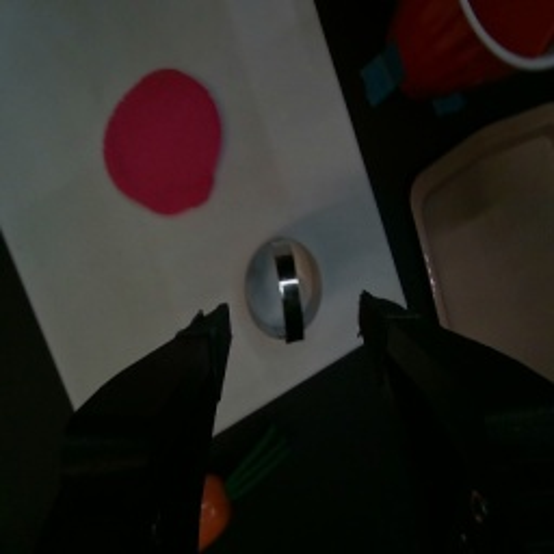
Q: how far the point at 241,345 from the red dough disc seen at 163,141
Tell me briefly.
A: It comes to 0.132 m.
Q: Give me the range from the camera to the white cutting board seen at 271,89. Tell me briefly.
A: I'd say 0.265 m.
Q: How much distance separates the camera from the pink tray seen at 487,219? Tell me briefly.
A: Estimated at 0.284 m.
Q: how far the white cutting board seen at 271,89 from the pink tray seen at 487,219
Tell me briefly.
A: That's roughly 0.198 m.
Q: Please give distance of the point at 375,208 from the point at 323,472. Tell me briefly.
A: ~0.171 m
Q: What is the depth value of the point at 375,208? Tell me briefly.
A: It's roughly 0.278 m from the lens.
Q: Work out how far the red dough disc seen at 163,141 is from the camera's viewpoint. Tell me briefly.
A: Roughly 0.254 m from the viewpoint.
